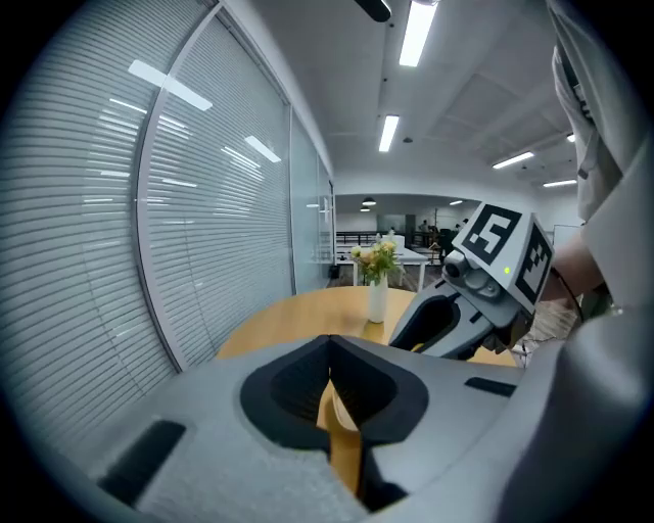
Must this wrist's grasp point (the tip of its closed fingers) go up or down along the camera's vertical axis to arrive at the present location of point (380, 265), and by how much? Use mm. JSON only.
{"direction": "up", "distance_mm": 40}

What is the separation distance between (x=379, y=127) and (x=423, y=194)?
6.759 feet

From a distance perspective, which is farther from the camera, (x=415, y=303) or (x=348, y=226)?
(x=348, y=226)

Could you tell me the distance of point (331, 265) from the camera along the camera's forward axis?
348.9cm

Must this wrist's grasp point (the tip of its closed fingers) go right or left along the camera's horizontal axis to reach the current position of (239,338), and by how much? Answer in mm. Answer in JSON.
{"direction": "left", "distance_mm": 325}

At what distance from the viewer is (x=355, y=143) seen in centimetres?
318.4

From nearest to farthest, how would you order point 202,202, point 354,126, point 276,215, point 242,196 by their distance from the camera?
point 202,202 < point 242,196 < point 276,215 < point 354,126

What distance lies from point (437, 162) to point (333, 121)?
2.98 meters

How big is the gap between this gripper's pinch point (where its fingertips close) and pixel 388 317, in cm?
57.9

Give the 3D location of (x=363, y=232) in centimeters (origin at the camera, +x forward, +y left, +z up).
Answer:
(486.7, -114.8, 93.5)

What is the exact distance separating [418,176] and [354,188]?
1.79 meters

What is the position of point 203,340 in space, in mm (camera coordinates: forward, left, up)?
(477, 492, -317)

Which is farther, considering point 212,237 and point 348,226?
point 348,226

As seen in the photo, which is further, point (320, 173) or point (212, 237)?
point (320, 173)

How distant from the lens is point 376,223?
493.3 centimetres

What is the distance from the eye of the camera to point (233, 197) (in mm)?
644

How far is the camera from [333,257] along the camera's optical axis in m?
3.87

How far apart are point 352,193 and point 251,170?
11.313 feet

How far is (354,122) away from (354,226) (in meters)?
3.05

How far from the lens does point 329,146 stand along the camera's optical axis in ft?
9.71

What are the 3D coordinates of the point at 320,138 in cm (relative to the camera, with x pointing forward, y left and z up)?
(212.0, 11.9, 200.0)

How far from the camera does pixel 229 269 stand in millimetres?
648

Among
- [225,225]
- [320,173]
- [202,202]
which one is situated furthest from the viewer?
[320,173]

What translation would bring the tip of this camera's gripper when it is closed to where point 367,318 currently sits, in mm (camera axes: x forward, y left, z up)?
(495, -156, -182)

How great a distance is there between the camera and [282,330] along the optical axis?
1.769ft

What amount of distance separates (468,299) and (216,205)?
0.79m

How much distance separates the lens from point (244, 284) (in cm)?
75.4
